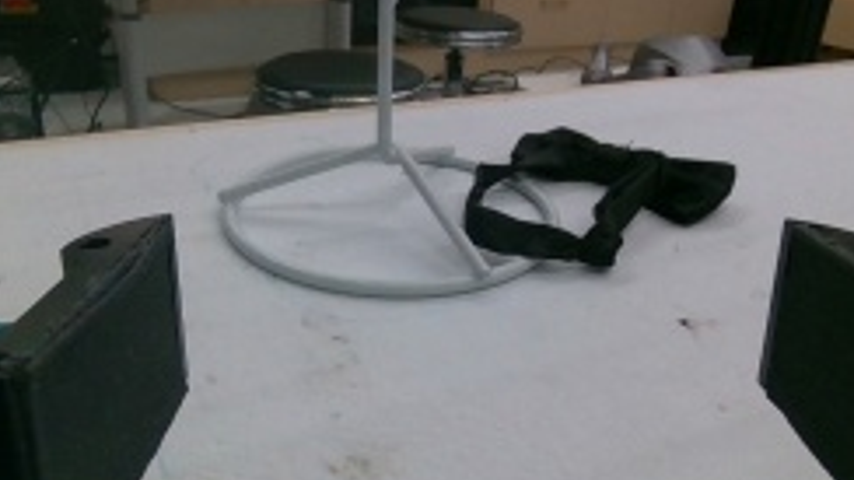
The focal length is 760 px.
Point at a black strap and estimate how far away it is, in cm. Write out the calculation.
Position in the image: (663, 183)
Edges: (475, 185), (708, 212)
Apparent span = √((708 − 475)² + (212 − 185)²) = 235 px
Real span ≈ 9.9 cm
Depth = focal length × real span ÷ apparent span = 760 × 9.9 ÷ 235 = 32.0 cm
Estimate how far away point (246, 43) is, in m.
1.880
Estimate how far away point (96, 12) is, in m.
2.405
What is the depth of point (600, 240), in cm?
28.0
